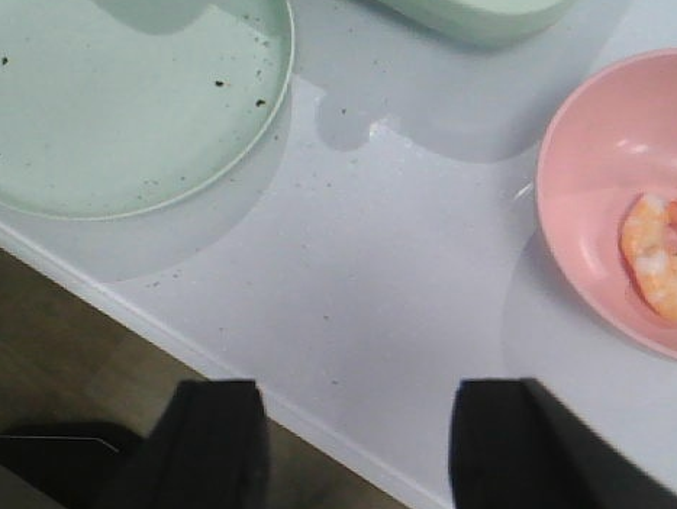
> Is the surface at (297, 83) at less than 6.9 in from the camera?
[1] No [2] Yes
1
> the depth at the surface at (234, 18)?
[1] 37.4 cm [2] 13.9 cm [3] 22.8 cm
1
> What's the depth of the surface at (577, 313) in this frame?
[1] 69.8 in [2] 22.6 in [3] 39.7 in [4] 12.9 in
4
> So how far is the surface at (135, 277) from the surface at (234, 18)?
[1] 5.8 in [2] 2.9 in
1
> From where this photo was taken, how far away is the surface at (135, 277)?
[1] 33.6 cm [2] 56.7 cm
1
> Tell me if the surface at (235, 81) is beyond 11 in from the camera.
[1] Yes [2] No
1
